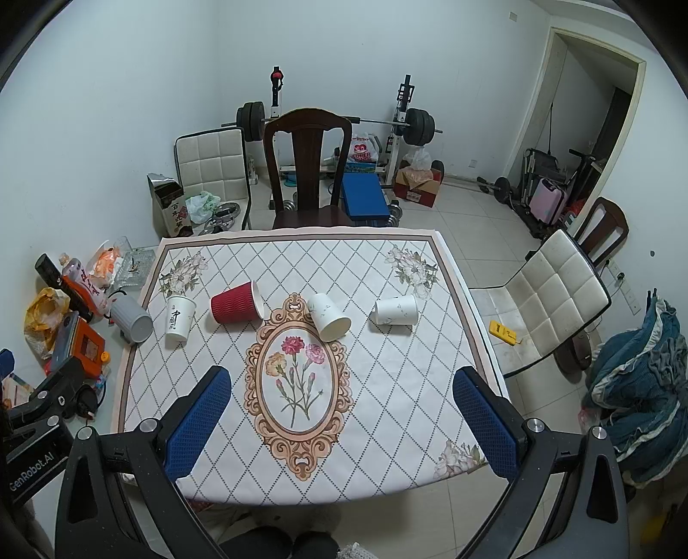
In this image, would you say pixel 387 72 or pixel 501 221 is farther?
pixel 501 221

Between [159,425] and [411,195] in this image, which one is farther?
[411,195]

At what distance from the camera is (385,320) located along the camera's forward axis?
1.840ft

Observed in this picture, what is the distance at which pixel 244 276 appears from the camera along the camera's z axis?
643mm

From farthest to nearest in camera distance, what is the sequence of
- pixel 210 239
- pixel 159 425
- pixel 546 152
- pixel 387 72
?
pixel 546 152, pixel 387 72, pixel 210 239, pixel 159 425

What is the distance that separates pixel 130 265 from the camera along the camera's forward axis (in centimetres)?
61.9

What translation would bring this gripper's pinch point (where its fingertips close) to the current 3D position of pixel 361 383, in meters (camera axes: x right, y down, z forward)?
(0.038, 0.146, 0.377)

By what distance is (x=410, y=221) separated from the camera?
2.01 meters

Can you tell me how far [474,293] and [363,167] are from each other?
1384 mm

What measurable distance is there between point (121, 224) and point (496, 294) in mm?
1612

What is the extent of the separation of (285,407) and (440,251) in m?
0.61

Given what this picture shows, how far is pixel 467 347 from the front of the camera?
1.874ft

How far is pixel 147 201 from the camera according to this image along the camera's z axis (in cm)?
91.4

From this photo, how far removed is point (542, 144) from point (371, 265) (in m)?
3.03

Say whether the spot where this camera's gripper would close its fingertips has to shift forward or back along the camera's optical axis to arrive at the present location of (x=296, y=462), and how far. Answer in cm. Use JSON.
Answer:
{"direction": "forward", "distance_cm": 27.1}

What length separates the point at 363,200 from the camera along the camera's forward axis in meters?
1.73

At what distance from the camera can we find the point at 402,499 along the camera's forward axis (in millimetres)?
862

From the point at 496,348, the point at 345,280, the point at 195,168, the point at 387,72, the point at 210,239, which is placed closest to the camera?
the point at 345,280

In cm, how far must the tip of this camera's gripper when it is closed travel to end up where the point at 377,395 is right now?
40.6

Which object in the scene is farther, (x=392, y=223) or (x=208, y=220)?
(x=392, y=223)

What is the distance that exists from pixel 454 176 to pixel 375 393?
8.873ft

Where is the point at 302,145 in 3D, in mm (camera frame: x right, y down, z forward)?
(-187, -687, 1107)

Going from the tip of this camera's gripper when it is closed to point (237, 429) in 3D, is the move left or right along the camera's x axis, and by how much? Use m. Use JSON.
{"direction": "left", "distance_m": 0.197}

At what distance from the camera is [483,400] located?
85mm

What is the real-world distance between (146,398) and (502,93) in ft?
10.42

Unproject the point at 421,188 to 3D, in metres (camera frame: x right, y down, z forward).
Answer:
(0.666, -0.864, 2.042)

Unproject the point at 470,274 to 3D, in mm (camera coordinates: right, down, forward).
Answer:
(912, -126, 1723)
